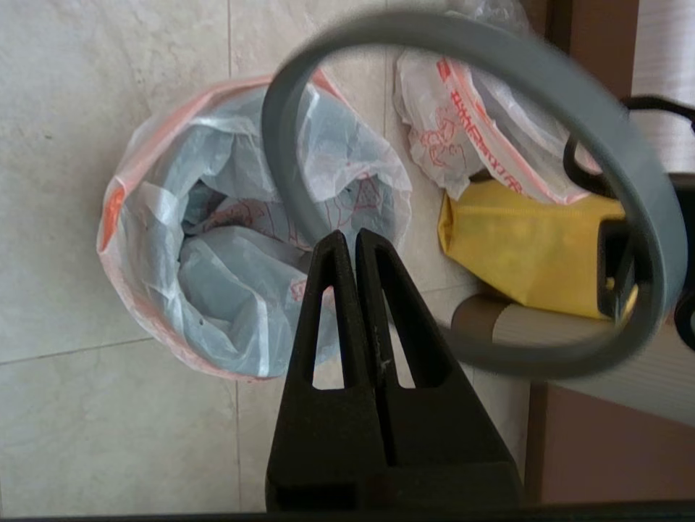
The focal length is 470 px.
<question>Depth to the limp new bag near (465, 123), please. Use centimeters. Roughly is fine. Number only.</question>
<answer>73</answer>
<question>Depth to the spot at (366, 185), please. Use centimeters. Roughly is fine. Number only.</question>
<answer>46</answer>
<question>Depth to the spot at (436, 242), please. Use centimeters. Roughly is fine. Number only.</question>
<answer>95</answer>
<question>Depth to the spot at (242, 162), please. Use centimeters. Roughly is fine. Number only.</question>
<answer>39</answer>
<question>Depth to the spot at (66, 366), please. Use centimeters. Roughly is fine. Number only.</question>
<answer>54</answer>
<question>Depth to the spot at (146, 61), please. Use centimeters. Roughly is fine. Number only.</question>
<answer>57</answer>
